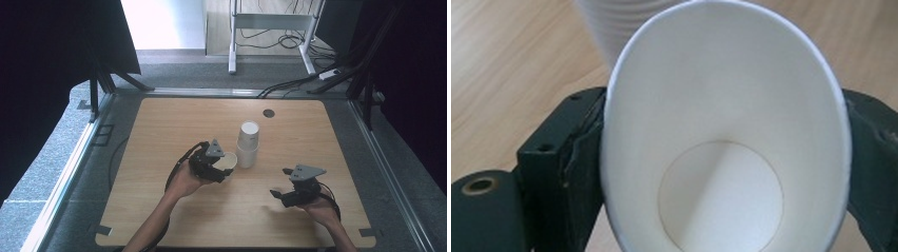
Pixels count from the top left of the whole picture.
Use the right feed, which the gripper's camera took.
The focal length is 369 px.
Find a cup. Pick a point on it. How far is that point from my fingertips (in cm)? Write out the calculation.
Where the fingertips would meet: at (729, 140), depth ~ 11.2 cm
Cup: at (727, 196), depth ~ 12.4 cm
Forward = object depth - fingertip depth = 12.4 - 11.2 = 1.2 cm
Right of the fingertips ~ 0.1 cm
Down from the fingertips ~ 2.0 cm
Distance = sqrt(forward**2 + right**2 + down**2) = sqrt(1.2**2 + 0.1**2 + 2.0**2) = 2.3 cm
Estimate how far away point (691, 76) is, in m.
0.115
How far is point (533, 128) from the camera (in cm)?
22.0
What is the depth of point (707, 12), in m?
0.102
